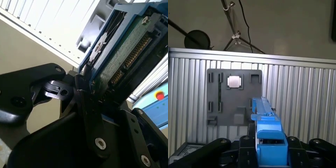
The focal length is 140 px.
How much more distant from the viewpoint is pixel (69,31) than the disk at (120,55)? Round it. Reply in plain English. by 0.38 meters
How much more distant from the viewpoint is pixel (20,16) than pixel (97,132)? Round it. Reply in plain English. by 0.41 meters
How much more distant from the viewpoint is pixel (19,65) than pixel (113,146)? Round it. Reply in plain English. by 1.44 meters
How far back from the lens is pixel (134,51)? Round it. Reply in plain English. The depth is 0.09 meters.
